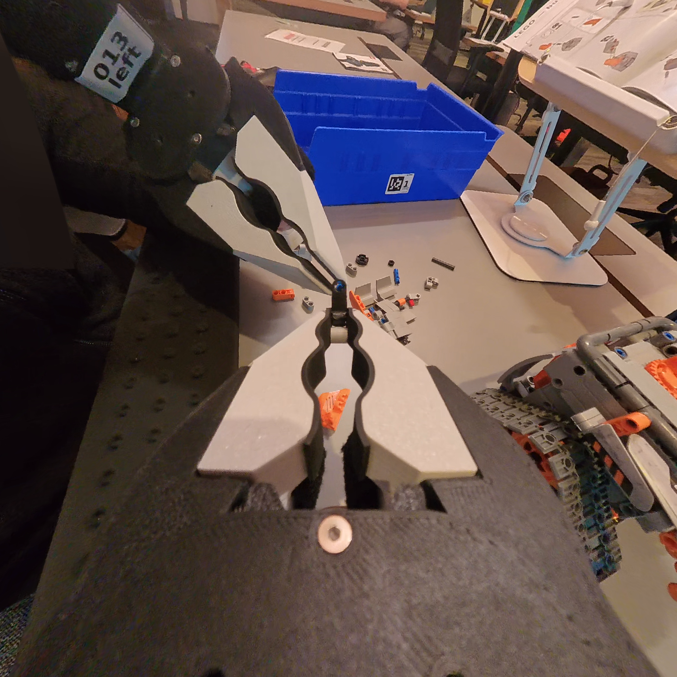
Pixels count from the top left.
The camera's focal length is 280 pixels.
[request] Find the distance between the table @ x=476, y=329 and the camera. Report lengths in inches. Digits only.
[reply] 12.5
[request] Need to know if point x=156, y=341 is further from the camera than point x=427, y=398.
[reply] yes
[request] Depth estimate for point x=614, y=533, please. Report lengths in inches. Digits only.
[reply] 6.4
